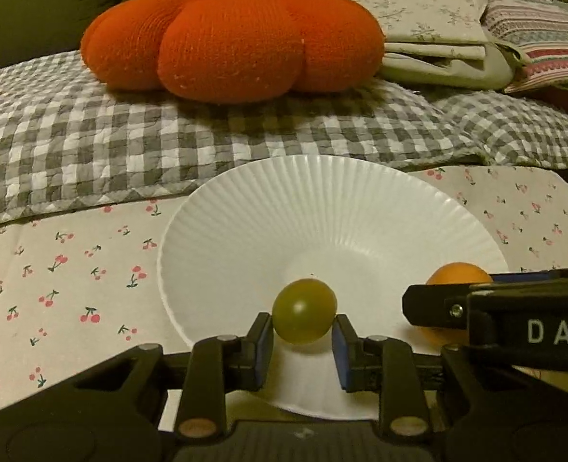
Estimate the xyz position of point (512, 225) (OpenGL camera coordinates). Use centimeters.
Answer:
(22.2, 0.7, -30.1)

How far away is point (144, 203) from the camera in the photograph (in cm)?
28.5

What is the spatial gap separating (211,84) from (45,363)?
0.243 m

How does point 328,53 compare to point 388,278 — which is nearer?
point 388,278

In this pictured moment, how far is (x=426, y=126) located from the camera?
37.0 centimetres

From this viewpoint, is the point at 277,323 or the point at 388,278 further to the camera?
the point at 388,278

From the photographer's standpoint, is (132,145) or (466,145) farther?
(466,145)

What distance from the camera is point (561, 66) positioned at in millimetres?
438

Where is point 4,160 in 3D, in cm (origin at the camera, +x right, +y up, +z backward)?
(-26.3, 6.7, -25.6)

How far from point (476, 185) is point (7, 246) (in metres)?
0.450

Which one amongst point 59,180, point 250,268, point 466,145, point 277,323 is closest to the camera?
point 277,323

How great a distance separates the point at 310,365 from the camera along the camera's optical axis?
6.41 inches

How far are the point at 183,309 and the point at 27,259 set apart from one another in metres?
0.171

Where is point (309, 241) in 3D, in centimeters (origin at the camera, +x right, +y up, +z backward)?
(1.8, -0.7, -25.6)

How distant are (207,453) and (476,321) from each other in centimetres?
7.4

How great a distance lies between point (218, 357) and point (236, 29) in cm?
27.0

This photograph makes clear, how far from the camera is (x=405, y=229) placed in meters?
0.254

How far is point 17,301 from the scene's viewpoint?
20.2cm

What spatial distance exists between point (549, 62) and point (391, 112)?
382mm

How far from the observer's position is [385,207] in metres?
0.266

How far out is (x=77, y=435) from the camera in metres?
0.052

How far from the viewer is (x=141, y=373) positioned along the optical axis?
8.0 centimetres

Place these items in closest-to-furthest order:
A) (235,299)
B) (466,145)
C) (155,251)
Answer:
1. (235,299)
2. (155,251)
3. (466,145)
